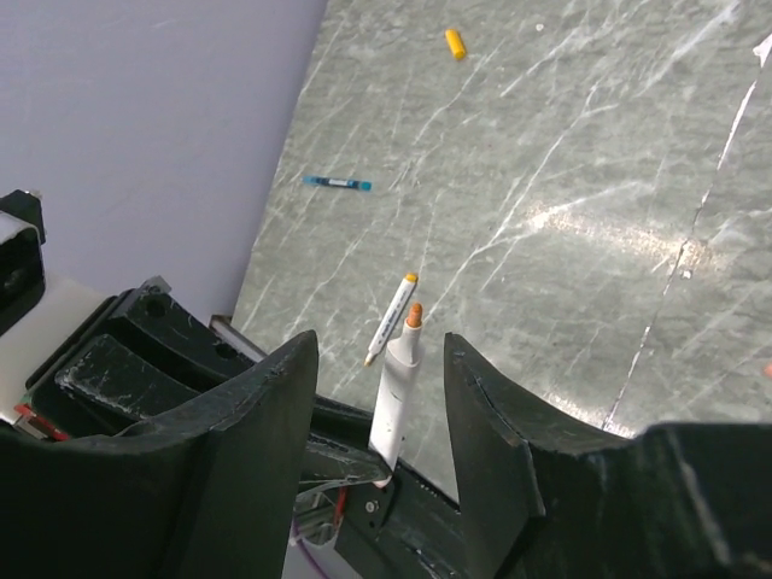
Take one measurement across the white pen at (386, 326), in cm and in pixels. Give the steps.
True size ~ 11.2 cm
Endpoints: (367, 365), (413, 273)
Apparent size = sqrt((413 - 367)**2 + (365 - 273)**2) = 103 px
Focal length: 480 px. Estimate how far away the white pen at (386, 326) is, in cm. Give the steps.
Distance from the camera = focal length * true size / apparent size = 480 * 11.2 / 103 = 52.2 cm
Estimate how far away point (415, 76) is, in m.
0.514
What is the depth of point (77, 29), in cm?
48.2
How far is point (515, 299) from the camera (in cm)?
41.6
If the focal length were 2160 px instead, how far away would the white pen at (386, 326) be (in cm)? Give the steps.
Distance from the camera = focal length * true size / apparent size = 2160 * 11.2 / 103 = 234.9 cm
